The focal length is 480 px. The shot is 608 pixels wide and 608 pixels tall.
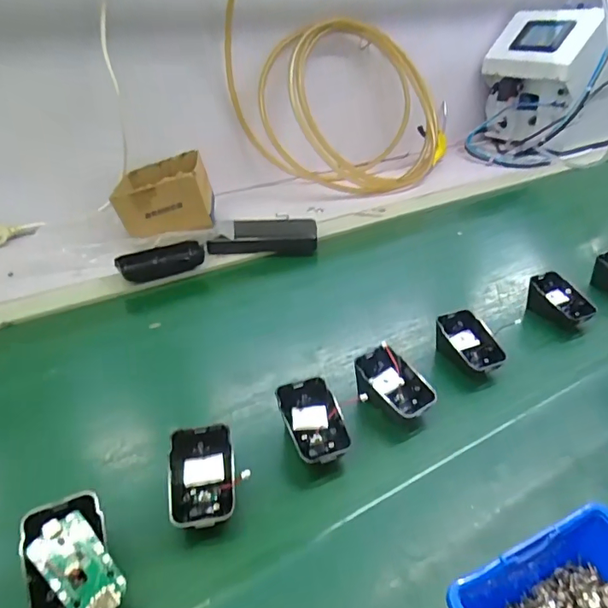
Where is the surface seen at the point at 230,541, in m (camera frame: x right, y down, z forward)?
(-0.049, 0.159, 0.320)

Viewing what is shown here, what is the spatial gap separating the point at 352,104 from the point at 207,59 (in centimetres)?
32.2

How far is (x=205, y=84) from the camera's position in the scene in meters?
0.96

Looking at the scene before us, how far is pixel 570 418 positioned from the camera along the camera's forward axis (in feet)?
1.31

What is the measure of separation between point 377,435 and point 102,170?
2.194 ft

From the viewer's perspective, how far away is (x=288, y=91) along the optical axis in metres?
0.93

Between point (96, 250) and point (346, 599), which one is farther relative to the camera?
point (96, 250)

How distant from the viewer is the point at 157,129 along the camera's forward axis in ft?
3.47

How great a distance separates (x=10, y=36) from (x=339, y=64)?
0.57m

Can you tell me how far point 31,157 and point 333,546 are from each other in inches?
30.78

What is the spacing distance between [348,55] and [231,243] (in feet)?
1.65

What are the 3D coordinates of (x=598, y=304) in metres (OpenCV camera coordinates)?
(0.359, 0.001, 0.584)

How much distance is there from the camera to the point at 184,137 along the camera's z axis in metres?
1.13

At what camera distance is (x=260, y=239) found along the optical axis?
67.7 cm

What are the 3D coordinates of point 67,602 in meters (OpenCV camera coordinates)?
(-0.130, 0.164, 0.263)

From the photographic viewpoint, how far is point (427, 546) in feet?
1.04

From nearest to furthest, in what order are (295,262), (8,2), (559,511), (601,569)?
1. (601,569)
2. (559,511)
3. (295,262)
4. (8,2)

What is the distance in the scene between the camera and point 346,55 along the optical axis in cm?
91.9

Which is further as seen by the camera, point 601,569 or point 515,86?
point 515,86

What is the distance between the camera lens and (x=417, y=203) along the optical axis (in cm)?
84.9

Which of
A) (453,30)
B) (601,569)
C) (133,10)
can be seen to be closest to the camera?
(601,569)

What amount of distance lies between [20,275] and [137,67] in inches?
18.34

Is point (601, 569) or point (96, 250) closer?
point (601, 569)
